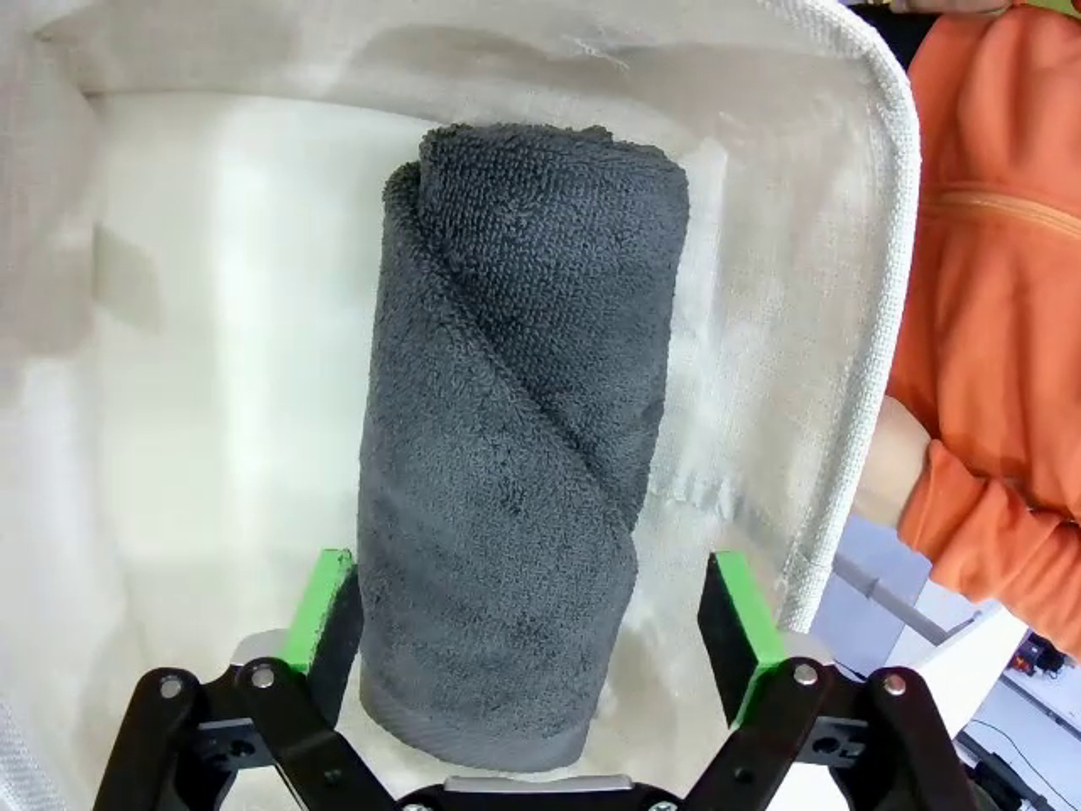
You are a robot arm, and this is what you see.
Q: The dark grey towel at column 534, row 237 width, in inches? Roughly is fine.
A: 3 in
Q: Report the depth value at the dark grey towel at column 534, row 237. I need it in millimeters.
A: 132 mm
